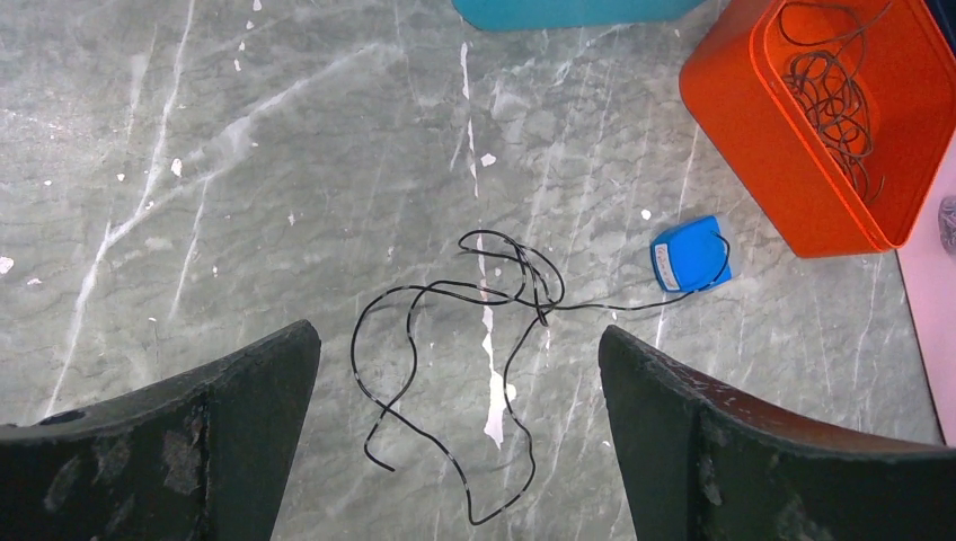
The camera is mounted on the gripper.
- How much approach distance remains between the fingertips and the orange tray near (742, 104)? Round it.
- about 0.19 m
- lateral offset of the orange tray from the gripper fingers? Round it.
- right: 0.17 m
